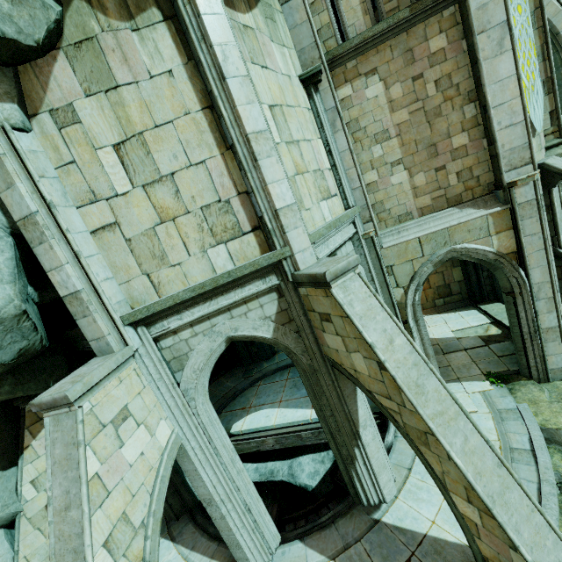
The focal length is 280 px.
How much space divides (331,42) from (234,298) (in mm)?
7615

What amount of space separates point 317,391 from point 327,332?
5.62 feet

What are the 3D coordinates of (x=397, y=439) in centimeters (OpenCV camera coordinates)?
(367, 499, 885)

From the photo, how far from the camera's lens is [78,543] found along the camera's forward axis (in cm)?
391

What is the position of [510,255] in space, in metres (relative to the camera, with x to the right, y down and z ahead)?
(6.57, -0.74, 8.04)

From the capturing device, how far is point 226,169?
5.50 metres

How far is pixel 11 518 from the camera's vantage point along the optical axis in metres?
7.05

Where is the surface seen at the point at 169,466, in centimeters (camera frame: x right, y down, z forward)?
(-213, 356, 538)

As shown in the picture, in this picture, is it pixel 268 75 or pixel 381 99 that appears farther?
pixel 381 99

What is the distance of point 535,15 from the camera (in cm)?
732

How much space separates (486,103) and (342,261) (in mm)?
6119

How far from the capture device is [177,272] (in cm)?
567

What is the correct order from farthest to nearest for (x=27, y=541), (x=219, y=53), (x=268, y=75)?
1. (x=27, y=541)
2. (x=268, y=75)
3. (x=219, y=53)

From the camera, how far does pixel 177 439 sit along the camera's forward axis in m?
5.75

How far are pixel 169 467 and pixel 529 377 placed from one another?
1095 centimetres

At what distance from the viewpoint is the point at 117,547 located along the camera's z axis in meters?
4.18

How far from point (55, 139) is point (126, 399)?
478cm

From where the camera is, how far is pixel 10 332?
4977mm

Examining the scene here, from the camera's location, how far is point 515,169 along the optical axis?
7395 millimetres

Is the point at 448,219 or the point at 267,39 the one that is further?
the point at 448,219

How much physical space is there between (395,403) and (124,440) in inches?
186

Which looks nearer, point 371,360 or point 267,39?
point 371,360

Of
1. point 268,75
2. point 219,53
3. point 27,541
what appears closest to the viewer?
point 219,53
